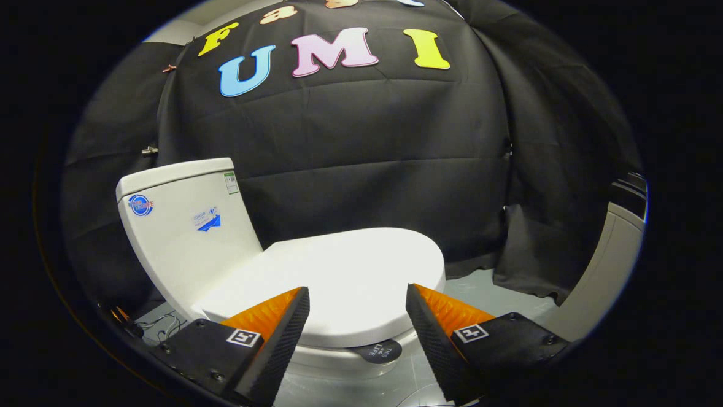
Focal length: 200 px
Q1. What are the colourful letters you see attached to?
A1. The black cloth

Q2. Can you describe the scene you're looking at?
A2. A white toilet with its lid down stands on a pale floor in front of black draped cloth. Colourful letters are fixed to the cloth above, including a row reading UMI. My two gripper fingers, with orange parts and square black-and-white markers, reach in from the bottom of the view.

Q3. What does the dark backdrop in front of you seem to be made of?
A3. It seems to be made of black fabric.

Q4. What's the distance from my viewpoint to the spot at 275,160?
A4. about 0.724 m

